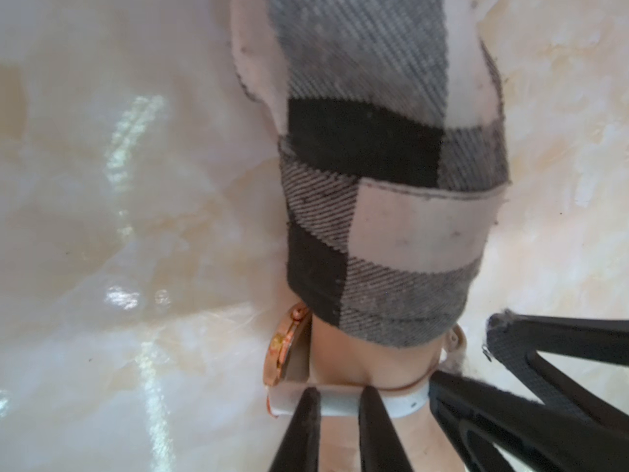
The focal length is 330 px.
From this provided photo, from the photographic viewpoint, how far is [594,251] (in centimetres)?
16.2

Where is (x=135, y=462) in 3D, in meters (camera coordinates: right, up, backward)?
(-0.064, -0.077, -0.130)

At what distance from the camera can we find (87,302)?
0.104m

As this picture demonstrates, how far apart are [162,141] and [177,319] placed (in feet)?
0.178

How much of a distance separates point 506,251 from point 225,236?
0.403ft

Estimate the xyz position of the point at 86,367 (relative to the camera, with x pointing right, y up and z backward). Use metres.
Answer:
(-0.071, -0.038, -0.112)

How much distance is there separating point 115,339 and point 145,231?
36mm

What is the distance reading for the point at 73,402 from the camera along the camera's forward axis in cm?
11.5

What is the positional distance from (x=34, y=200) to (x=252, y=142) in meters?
0.057

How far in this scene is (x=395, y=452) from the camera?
70mm

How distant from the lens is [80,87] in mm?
84

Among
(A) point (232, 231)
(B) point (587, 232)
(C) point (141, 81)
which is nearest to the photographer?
(C) point (141, 81)

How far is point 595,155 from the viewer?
0.452ft

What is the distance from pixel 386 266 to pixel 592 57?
0.133 m

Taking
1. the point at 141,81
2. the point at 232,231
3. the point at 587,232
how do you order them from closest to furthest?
the point at 141,81
the point at 232,231
the point at 587,232

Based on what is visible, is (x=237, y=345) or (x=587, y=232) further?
(x=587, y=232)

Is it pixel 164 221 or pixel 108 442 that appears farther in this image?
pixel 108 442

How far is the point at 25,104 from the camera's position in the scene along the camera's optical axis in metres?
0.083

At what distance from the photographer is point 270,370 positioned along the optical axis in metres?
0.102

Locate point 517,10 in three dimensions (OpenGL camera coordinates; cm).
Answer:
(7.1, 7.4, -10.4)

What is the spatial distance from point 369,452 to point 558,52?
0.469 feet

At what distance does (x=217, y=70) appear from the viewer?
0.089m

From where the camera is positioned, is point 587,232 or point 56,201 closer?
point 56,201
